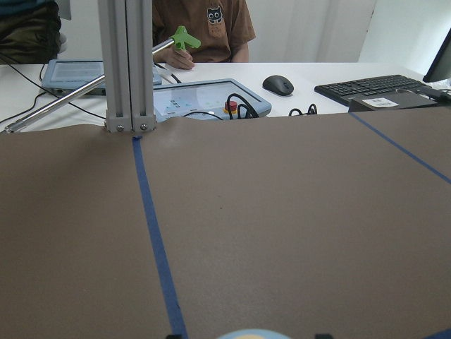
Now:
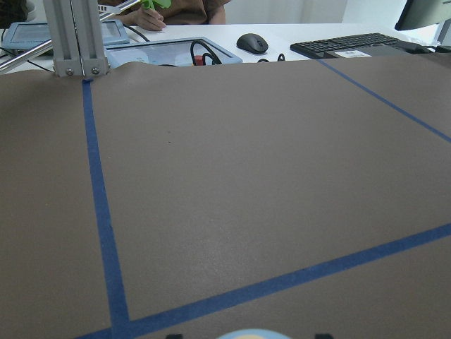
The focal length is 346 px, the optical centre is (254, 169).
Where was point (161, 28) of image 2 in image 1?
[191, 67]
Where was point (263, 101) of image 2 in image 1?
[304, 161]
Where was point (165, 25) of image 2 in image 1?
[194, 64]
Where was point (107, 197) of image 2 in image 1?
[172, 271]
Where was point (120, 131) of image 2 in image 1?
[175, 196]
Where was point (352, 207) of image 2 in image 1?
[405, 287]
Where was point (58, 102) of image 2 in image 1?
[112, 161]
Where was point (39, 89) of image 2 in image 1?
[92, 146]
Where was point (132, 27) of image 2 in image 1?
[161, 64]
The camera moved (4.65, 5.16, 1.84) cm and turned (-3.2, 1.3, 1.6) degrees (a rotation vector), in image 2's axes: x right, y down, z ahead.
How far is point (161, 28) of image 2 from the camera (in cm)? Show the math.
Same point in image 1: (191, 67)
Lens distortion: small
Corrected for the turn = (191, 67) rotated by (3.2, -1.3, -1.6) degrees = (178, 47)
Parallax in y = 47 - 28 = 19 px
Pixels from centre = 47 - 169 = -122 px
Depth = (focal length · move down - pixels from centre · move ahead) / parallax = (346 · 5.16 - (-122) · 1.84) / 19 = (1785.36 - (-224.48)) / 19 = 2009.84 / 19 = 105.8 cm
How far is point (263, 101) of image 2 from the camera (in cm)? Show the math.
Same point in image 1: (304, 161)
Lens distortion: small
Corrected for the turn = (304, 161) rotated by (3.2, -1.3, -1.6) degrees = (296, 140)
Parallax in y = 140 - 101 = 39 px
Pixels from centre = 140 - 169 = -29 px
Depth = (focal length · move down - pixels from centre · move ahead) / parallax = (346 · 5.16 - (-29) · 1.84) / 39 = (1785.36 - (-53.36)) / 39 = 1838.72 / 39 = 47.1 cm
